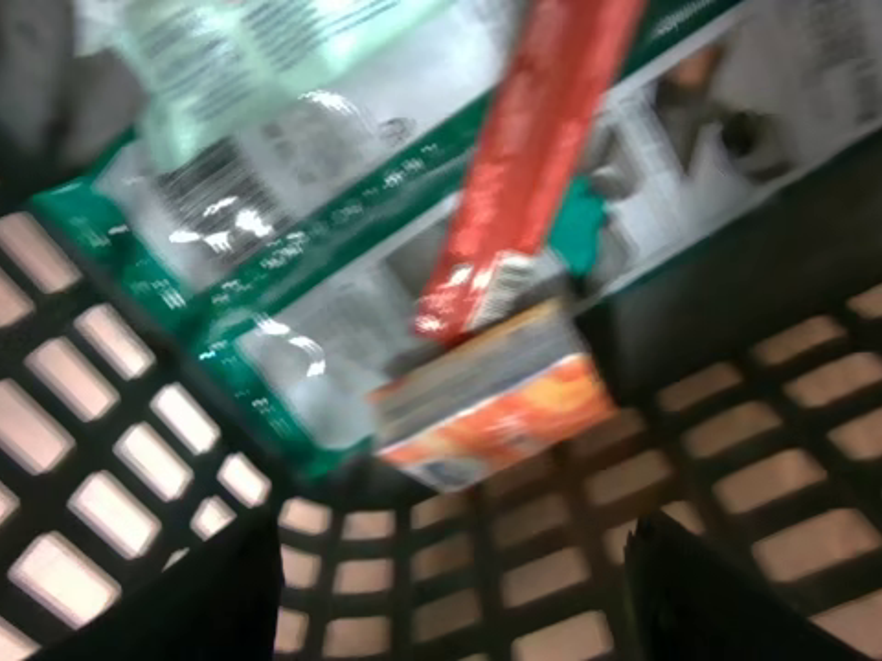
Question: Which sideways direction, right or left, would bring the gripper nearer to the pale green plastic packet @ 230,57 as the camera sees it?
Answer: left

Question: Is the left half of the image free of the pale green plastic packet @ 230,57?
Answer: no

